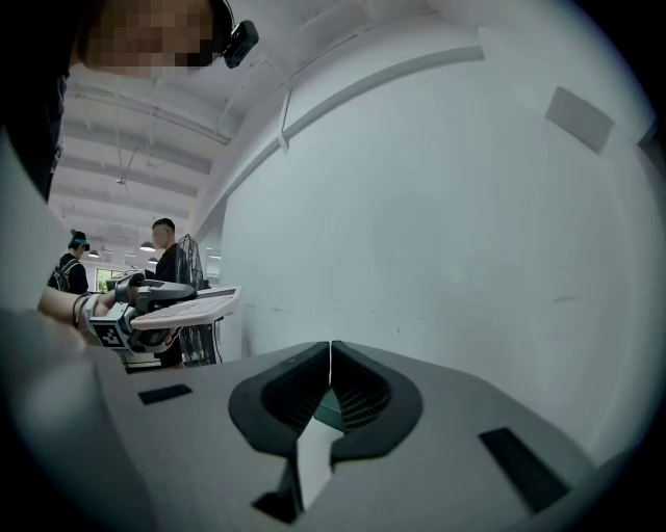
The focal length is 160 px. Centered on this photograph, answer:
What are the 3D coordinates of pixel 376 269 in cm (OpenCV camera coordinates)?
(13.6, 1.2, 49.4)

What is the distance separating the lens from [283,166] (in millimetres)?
900

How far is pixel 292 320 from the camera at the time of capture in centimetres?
69.7

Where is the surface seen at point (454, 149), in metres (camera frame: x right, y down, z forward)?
(0.392, -0.381, 0.364)

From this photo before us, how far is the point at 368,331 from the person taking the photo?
48.3 centimetres

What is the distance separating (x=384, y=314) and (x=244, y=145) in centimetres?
212.9

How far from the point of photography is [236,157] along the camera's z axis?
1.469 metres

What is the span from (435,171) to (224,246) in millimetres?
1744

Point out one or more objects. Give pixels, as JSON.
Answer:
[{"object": "calculator", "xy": [189, 307]}]

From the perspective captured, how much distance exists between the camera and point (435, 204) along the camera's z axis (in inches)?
15.84

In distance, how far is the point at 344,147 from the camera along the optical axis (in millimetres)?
621

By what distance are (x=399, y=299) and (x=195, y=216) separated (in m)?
4.617

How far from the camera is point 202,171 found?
8.279ft

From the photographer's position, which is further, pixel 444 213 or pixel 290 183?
pixel 290 183

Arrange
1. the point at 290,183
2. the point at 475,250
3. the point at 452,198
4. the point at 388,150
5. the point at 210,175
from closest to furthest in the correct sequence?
the point at 475,250 → the point at 452,198 → the point at 388,150 → the point at 290,183 → the point at 210,175

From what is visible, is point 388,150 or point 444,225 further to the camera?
point 388,150

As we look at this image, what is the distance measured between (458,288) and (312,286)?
51.0 cm

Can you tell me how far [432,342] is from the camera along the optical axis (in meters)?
0.371
